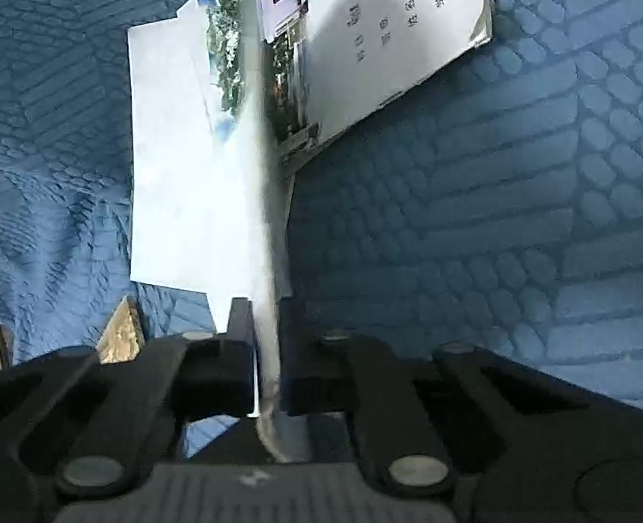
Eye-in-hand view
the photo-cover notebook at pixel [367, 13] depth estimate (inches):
10
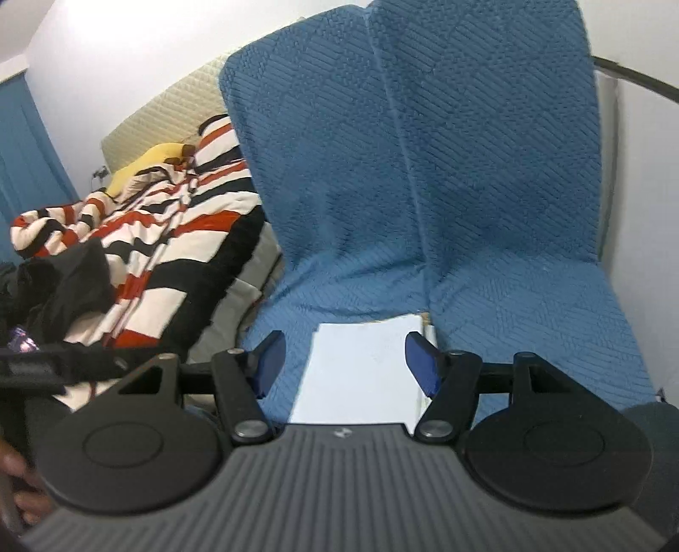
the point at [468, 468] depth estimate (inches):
2
